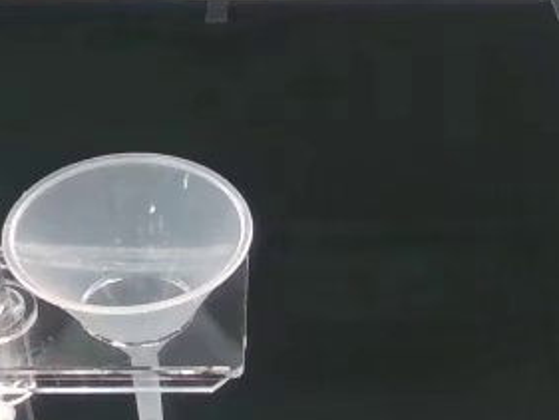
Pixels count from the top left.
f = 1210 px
The surface at x=4, y=299 has a depth from the camera of 471 millimeters.
Seen from the camera, the surface at x=428, y=259 lies at a depth of 775 millimeters.
Along the optical axis, the surface at x=359, y=34 lies beyond the surface at x=558, y=257 by 231 millimeters.
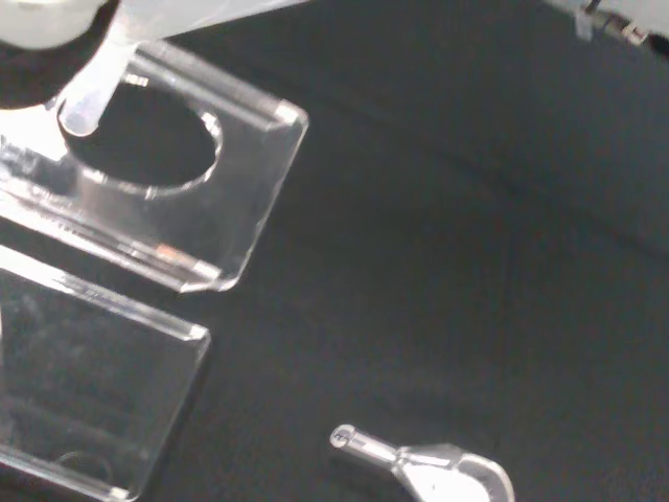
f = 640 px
The surface at x=505, y=355 has a depth from the camera of 422 millimeters.
Seen from the camera, the shelf at x=246, y=192 lies at a depth of 418 millimeters.
